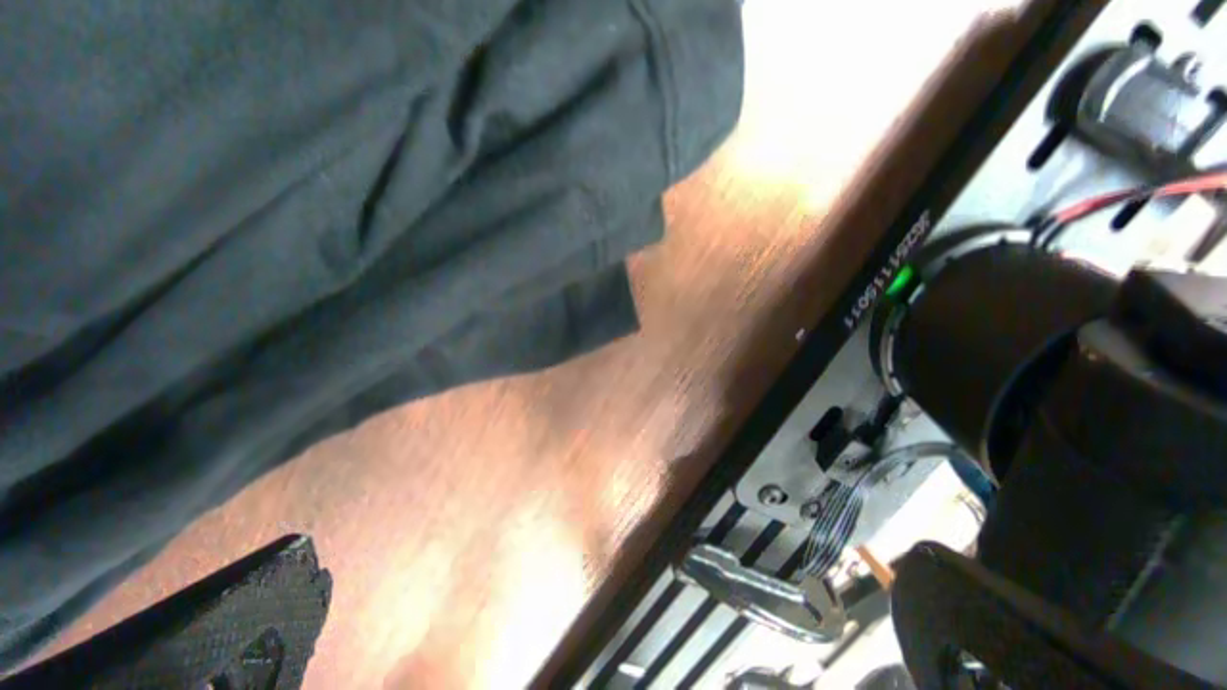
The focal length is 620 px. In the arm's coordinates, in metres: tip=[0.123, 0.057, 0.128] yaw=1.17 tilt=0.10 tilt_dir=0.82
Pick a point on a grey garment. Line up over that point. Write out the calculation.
Grey garment: pixel (330, 188)
Going straight down, the gripper lands at: (576, 282)
Error right in the picture ~ -0.075 m
Error up in the picture ~ 0.031 m
Picture right, in the arm's axes = (cos(yaw), sin(yaw)) = (cos(1.17), sin(1.17)) = (0.390, 0.921)
Picture up, in the arm's axes = (-sin(yaw), cos(yaw)) = (-0.921, 0.390)
Move = error right * picture right + error up * picture up = -0.075 * (0.390, 0.921) + 0.031 * (-0.921, 0.390) = (-0.058, -0.057) m
Goal = tip + move = (0.123, 0.057) + (-0.058, -0.057) = (0.065, 0.000) m
Distance to move = sqrt((-0.058)**2 + (-0.057)**2) = 0.081 m
Already lined up (within 0.02 m)? 0.081 >= 0.02, so no
